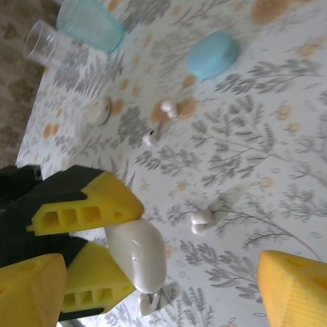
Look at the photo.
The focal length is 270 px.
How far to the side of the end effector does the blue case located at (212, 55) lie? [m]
Around 0.060 m to the right.
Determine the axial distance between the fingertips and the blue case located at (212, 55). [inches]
About 9.6 in, forward only.
